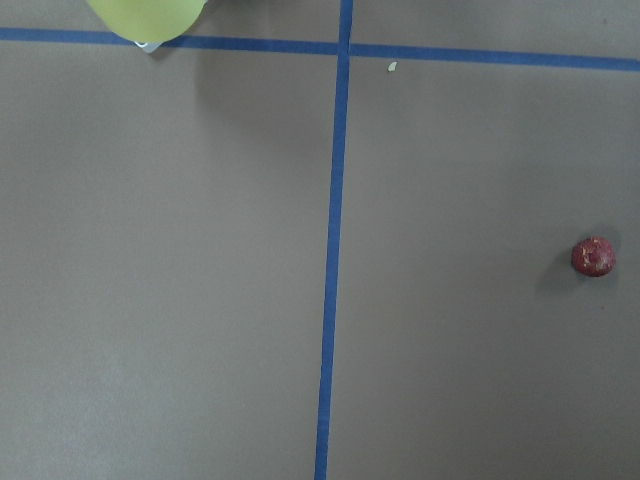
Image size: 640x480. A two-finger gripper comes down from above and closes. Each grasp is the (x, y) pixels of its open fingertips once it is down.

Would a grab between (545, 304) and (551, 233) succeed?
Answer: No

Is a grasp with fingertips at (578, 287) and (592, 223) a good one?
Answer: Yes

